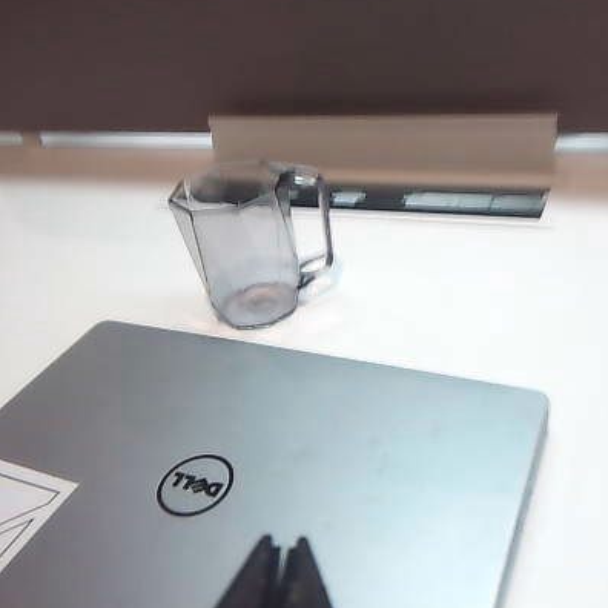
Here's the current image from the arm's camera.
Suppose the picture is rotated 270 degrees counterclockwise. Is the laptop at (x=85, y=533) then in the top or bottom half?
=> top
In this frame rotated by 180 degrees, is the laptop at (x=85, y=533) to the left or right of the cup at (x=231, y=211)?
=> right
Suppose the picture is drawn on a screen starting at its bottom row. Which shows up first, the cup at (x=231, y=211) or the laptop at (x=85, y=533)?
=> the laptop
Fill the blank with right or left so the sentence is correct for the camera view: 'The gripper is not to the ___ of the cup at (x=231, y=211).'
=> left
